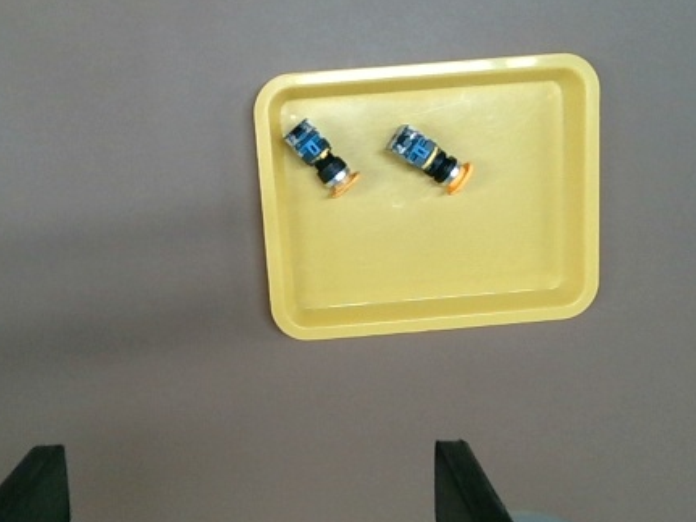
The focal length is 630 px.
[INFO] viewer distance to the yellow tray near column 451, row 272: 66.7 centimetres
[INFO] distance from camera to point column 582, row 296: 66.1 centimetres
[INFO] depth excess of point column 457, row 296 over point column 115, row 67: 8.9 centimetres
